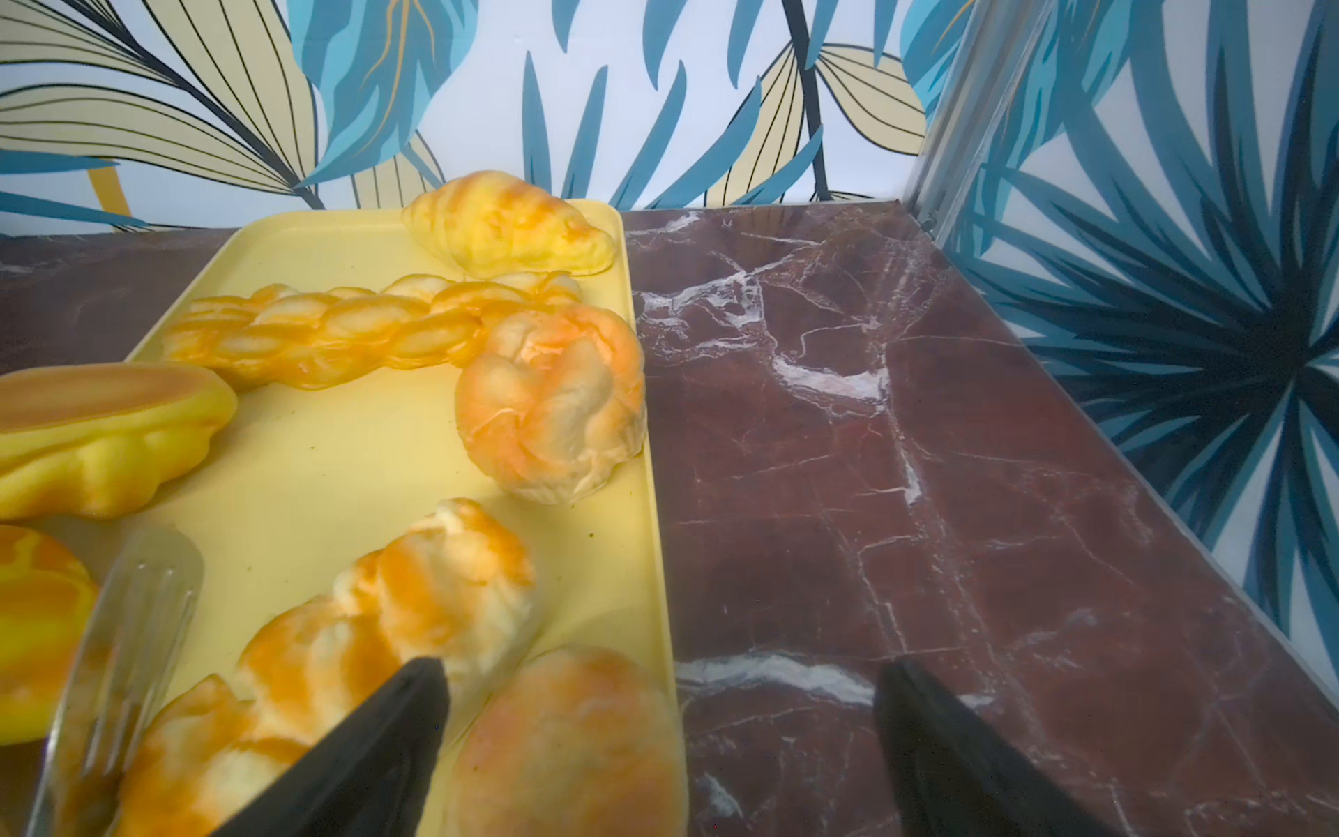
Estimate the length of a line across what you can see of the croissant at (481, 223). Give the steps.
Physical size: about 12.2 cm
Endpoints: (407, 226), (587, 221)
Apparent size = sqrt((587 - 407)^2 + (226 - 221)^2) = 180 px
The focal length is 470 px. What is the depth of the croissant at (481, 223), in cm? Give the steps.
Depth = focal length * physical size / apparent size = 470 * 12.2 / 180 = 31.9 cm
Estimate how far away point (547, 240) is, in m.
0.301
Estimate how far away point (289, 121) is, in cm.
35.2
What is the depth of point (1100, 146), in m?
0.301
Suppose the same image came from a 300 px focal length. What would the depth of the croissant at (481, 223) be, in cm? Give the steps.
Depth = focal length * physical size / apparent size = 300 * 12.2 / 180 = 20.3 cm
